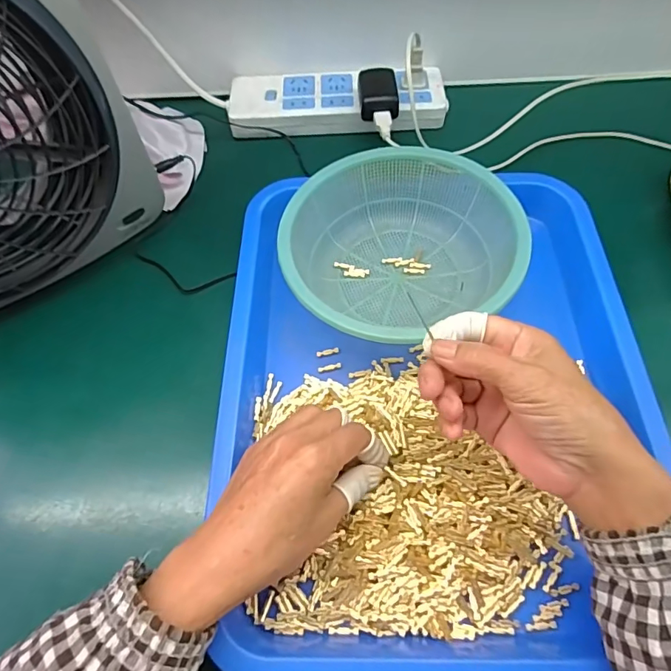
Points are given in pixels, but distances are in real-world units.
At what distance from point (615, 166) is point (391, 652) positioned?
484 millimetres

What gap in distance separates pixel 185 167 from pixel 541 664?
503 millimetres

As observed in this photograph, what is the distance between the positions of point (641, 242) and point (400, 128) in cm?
26.2

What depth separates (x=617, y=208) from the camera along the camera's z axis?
1.544 feet

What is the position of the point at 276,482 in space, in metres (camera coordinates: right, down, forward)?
(-0.032, 0.080, 0.254)

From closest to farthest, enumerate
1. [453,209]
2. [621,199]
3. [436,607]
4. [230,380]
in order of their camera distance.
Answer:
[436,607] < [230,380] < [453,209] < [621,199]

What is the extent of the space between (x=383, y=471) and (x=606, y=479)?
5.19 inches

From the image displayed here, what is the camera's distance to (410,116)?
1.573 feet

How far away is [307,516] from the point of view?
0.25m

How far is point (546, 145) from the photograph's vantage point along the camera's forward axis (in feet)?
1.65

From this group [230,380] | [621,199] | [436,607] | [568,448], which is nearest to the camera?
[568,448]

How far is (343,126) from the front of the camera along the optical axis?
0.51 metres

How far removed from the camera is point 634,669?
22.3 cm

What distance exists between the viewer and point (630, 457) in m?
0.22

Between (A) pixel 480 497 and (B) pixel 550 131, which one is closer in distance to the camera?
(A) pixel 480 497

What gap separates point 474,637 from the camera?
277mm

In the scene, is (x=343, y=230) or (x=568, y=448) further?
(x=343, y=230)

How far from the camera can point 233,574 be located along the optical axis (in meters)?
0.24

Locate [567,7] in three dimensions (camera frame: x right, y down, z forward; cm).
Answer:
(35.9, -50.8, 72.3)

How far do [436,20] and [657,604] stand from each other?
0.88 metres

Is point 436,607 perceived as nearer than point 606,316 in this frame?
Yes

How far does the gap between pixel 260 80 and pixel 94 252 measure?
273mm

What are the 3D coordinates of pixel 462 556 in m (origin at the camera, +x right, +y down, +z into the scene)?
(0.080, 0.140, 0.296)
